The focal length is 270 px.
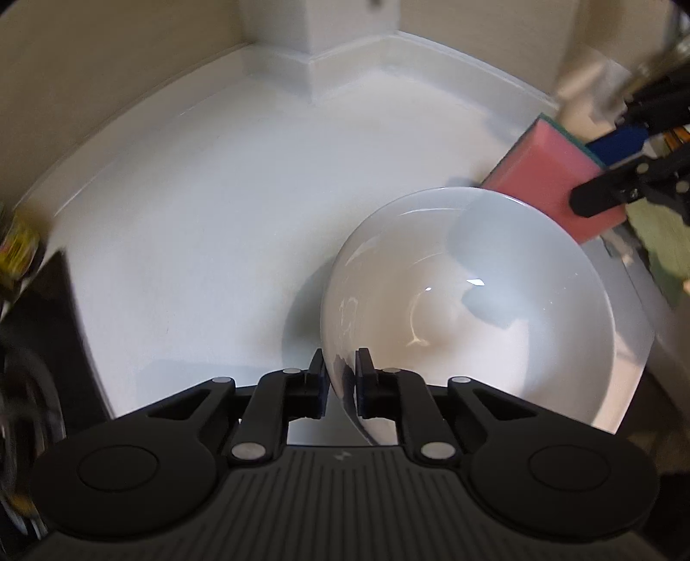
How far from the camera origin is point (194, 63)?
26.4 centimetres

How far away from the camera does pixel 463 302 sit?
198 mm

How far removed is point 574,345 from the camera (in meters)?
0.141

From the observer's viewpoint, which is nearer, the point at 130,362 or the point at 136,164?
the point at 130,362

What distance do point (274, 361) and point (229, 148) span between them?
0.930 ft

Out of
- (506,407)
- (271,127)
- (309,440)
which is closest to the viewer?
(506,407)

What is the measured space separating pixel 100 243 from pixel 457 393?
0.407m

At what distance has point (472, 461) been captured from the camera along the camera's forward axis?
49 mm

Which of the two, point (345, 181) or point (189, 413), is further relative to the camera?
point (345, 181)

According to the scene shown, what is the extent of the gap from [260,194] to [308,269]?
10.9cm

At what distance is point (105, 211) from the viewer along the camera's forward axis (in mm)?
286

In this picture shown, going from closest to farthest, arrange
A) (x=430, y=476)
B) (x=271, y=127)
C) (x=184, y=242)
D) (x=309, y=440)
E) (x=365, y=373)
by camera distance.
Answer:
(x=430, y=476) → (x=365, y=373) → (x=309, y=440) → (x=184, y=242) → (x=271, y=127)

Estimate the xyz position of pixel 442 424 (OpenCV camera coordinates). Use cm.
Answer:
(2.8, 3.8, 6.4)

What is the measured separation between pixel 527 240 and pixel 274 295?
7.98 inches

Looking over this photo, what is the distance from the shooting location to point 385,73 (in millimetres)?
379

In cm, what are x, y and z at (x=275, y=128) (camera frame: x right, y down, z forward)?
(-8.7, -21.2, 33.5)

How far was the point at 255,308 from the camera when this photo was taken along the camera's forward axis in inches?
8.72

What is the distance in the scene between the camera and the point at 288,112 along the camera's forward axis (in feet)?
1.150

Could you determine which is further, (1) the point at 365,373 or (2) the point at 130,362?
(2) the point at 130,362

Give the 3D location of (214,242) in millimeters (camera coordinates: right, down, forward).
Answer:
(-122, -40, 252)

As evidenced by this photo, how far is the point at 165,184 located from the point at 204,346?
0.767 ft

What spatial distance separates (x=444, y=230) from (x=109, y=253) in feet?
1.193

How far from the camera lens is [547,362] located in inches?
6.27
